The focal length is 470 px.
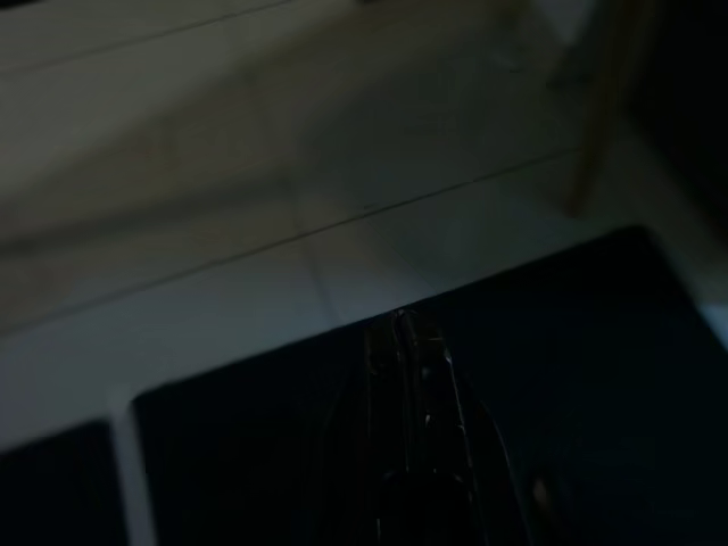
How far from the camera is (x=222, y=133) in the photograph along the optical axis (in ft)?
2.935

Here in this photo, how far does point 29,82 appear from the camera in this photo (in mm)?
929

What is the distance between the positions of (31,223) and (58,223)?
0.049m

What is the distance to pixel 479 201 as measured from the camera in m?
0.853

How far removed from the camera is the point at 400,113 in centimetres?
92.3

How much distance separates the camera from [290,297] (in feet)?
2.617

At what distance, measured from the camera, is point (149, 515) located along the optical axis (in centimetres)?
65.4

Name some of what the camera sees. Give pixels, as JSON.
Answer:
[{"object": "dark mat", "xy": [592, 375]}]

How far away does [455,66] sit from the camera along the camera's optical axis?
96.4cm

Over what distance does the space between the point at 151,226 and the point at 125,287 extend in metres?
0.117

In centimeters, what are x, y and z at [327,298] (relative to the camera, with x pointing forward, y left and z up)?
(79.6, 6.7, -4.5)

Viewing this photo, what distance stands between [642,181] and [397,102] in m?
0.493

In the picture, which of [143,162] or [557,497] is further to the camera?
[143,162]

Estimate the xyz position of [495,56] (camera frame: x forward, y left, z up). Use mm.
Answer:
(978, -275, 459)

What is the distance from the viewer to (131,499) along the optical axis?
66.2cm

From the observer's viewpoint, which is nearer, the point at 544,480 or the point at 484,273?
the point at 544,480

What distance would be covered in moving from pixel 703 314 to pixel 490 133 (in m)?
0.495
